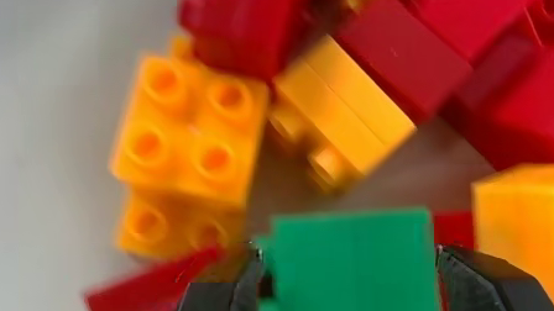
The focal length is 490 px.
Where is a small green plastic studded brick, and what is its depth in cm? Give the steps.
Pixel: (353, 273)
Edge pixels: (273, 287), (437, 276)
Apparent span = √((437 − 273)² + (287 − 276)²) = 164 px
Real span ≈ 3.6 cm
Distance = focal length × real span ÷ apparent span = 490 × 3.6 ÷ 164 = 10.8 cm
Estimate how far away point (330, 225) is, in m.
0.107
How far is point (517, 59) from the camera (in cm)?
13.0
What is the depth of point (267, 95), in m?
0.115
